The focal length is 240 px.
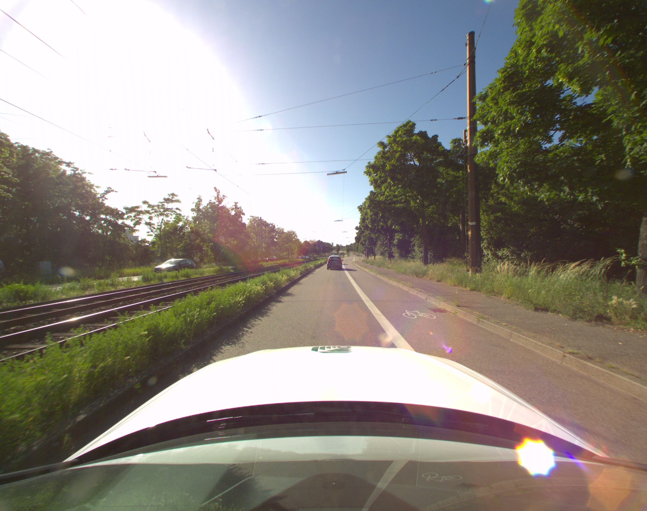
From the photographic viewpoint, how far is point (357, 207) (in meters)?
31.4

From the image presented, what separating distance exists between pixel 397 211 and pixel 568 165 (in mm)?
9430

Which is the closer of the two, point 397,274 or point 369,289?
point 369,289

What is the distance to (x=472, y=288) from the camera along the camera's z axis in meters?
9.20

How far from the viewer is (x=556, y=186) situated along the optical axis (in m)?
5.26

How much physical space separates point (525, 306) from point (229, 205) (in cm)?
4031

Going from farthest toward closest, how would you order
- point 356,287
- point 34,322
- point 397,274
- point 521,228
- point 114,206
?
point 114,206 → point 397,274 → point 521,228 → point 356,287 → point 34,322

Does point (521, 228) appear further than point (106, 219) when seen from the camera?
No

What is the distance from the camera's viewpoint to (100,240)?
26.5 m

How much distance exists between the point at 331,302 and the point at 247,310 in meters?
2.77

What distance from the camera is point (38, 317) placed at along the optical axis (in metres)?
6.23

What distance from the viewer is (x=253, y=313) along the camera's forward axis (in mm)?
6453

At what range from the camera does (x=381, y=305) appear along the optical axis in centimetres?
735

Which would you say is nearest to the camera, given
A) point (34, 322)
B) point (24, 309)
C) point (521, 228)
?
point (34, 322)

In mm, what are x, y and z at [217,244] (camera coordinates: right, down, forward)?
(-16267, -1457, 35753)

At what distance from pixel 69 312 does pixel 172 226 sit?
44.0 metres

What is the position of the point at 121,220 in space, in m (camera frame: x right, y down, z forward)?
(-25.69, -4.09, 30.12)

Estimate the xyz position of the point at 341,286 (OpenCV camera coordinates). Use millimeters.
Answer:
(685, 1566, 11970)

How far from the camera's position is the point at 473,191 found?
35.9 ft

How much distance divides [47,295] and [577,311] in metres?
15.8

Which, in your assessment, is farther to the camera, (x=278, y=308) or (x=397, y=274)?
(x=397, y=274)

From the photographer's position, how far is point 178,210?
4265cm

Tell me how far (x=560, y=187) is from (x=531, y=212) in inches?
385
